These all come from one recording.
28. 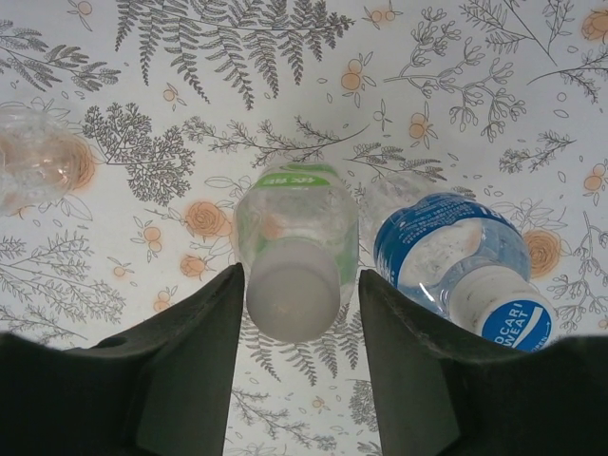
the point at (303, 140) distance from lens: 0.266 metres.
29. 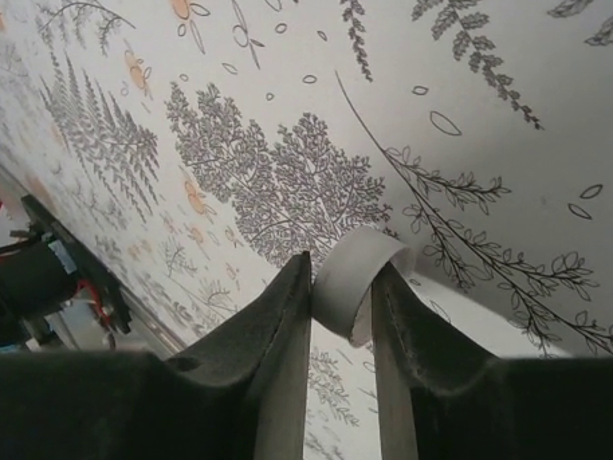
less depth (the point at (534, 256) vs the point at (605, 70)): The point at (605, 70).
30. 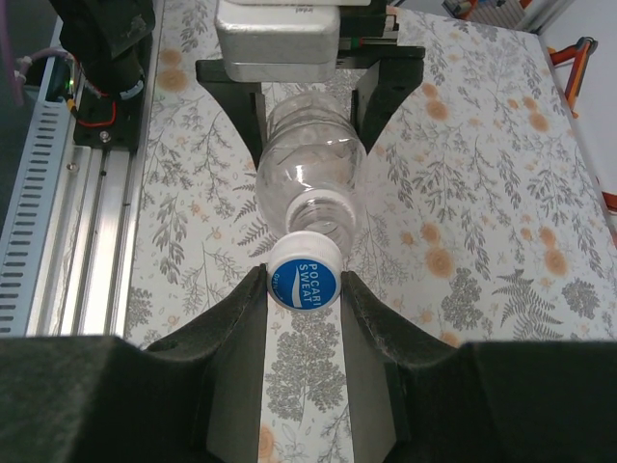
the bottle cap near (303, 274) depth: 0.147 metres.
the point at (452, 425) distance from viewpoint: 0.030 metres.
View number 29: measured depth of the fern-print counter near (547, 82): 0.092 metres.
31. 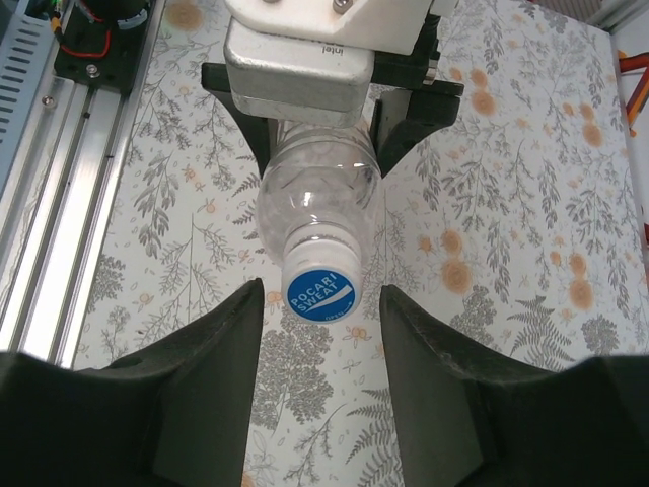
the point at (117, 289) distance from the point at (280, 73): 0.322 metres.
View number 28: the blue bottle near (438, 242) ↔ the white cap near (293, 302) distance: 0.074 metres.
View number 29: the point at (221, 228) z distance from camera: 0.238 metres.
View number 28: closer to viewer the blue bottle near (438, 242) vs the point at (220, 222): The blue bottle near (438, 242).
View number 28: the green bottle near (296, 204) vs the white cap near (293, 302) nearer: The white cap.
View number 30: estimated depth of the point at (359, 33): 0.135 metres.
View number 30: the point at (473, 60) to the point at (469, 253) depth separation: 0.160 metres.
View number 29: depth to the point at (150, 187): 0.281 metres.
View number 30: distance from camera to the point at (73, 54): 0.404 metres.
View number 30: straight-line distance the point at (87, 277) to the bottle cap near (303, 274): 0.344 metres.
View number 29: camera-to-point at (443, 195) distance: 0.126 metres.
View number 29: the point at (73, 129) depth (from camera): 0.337 metres.
